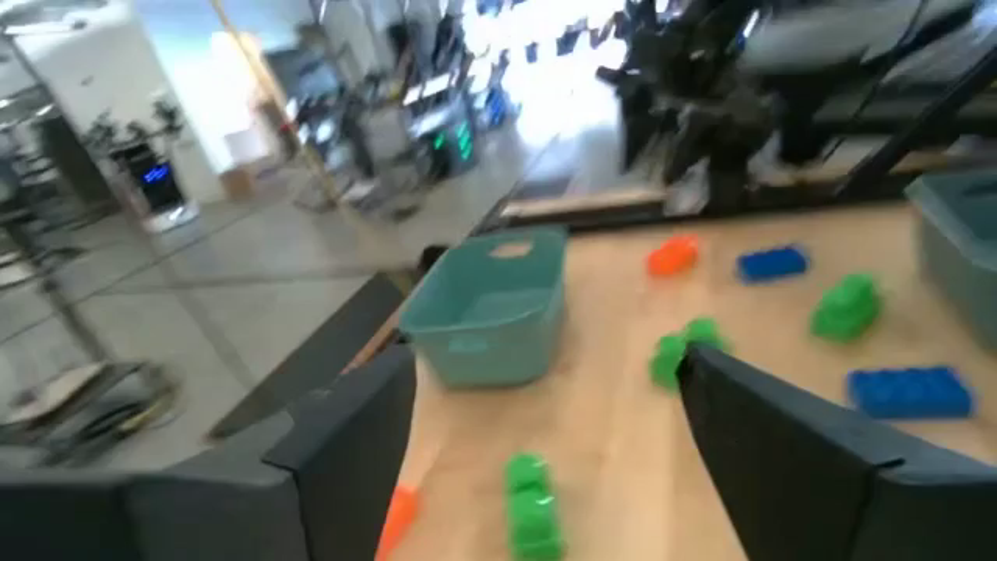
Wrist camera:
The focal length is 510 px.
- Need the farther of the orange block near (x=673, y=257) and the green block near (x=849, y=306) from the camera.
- the orange block
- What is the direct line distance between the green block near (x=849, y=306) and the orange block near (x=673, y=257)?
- 204 millimeters
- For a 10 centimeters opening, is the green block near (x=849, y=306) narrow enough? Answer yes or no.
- yes
